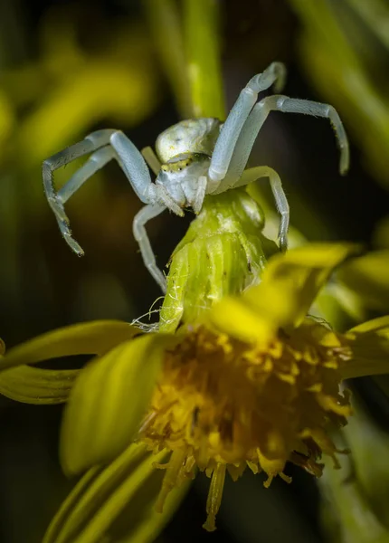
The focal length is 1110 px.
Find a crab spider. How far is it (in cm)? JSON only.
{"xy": [189, 160], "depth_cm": 4.8}
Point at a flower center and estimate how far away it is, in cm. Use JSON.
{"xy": [246, 405], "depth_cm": 4.3}
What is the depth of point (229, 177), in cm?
4.8
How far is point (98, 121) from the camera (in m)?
0.069
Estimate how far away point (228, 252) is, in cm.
4.7
